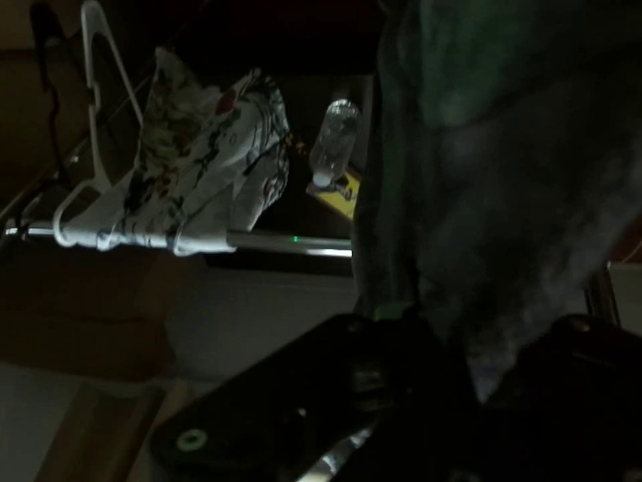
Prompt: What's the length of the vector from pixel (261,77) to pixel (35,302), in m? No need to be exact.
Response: 0.90 m

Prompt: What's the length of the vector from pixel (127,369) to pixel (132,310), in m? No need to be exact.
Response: 0.18 m

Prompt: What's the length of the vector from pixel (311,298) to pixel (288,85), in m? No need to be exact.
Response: 0.78 m

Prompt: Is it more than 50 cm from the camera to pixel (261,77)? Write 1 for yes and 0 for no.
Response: 1

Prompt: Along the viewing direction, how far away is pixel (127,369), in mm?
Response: 1260 mm

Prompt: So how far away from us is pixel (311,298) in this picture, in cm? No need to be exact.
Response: 150 cm

